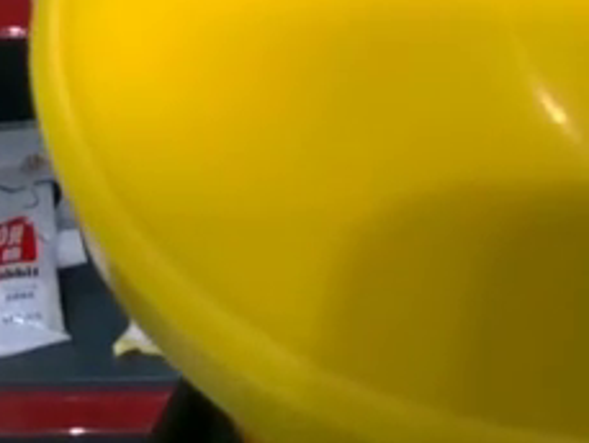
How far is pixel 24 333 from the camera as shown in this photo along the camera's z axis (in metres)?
0.733

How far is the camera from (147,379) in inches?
28.04

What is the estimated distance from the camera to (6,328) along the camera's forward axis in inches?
28.86

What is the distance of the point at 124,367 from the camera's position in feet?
2.366

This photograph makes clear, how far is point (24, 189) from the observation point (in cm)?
78.6
